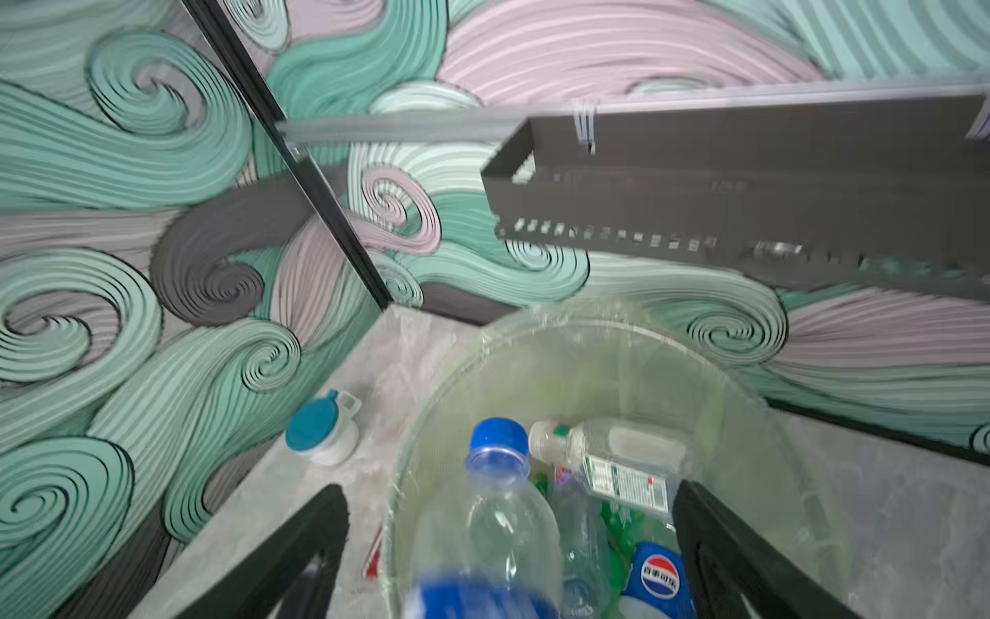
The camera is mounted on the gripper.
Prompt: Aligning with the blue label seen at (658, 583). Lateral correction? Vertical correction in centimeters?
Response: 11 to the right and 19 down

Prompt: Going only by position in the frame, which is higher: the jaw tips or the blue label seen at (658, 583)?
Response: the jaw tips

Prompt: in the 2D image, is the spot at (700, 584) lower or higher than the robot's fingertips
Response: lower

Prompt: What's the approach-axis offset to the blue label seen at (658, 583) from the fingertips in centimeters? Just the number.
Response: 8

